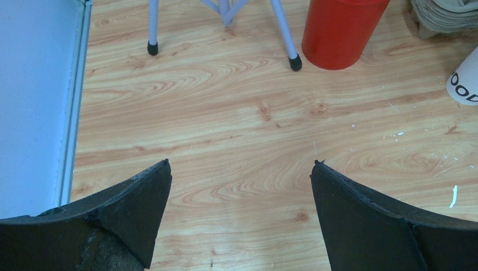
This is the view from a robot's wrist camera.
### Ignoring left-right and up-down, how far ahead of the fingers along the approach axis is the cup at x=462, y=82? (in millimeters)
204mm.

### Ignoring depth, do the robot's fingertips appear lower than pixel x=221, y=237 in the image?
No.

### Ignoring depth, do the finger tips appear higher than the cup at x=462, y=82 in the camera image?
No.

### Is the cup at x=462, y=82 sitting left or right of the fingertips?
Right.

